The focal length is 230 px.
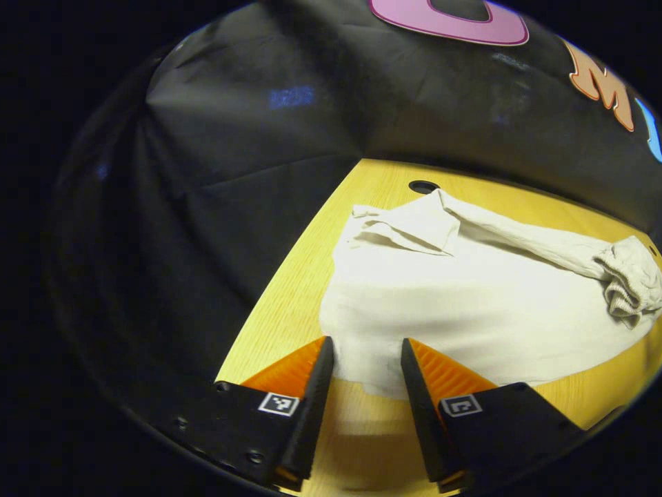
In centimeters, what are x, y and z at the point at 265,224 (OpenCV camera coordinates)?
(-15.2, -6.1, 48.6)

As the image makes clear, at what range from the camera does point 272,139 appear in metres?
0.365

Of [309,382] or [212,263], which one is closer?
[309,382]

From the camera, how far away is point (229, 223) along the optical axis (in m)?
0.464

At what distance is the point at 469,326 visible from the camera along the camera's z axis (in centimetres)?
14.0

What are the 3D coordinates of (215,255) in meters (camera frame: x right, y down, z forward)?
(-0.293, 0.019, 0.502)

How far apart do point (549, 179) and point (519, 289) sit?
0.365 metres

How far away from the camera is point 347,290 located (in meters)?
0.190

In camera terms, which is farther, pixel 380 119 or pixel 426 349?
pixel 380 119

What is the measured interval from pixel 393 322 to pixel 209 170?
1.446 ft

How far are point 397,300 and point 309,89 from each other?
0.418m

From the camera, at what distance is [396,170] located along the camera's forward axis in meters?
0.386

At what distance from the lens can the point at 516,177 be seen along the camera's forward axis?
1.029ft

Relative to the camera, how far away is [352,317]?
16.7cm

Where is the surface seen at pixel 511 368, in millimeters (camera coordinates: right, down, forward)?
(131, 106, 101)

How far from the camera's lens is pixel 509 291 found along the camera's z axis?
0.516 feet

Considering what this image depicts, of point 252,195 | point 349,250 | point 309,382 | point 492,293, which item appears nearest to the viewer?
point 309,382

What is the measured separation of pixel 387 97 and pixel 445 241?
31.0 cm

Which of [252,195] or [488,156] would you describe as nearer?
[488,156]

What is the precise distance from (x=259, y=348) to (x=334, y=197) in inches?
10.11

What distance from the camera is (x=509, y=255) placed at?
7.56 inches

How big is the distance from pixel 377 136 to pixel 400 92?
4.61 inches

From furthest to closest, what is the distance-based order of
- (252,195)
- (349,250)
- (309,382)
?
(252,195)
(349,250)
(309,382)
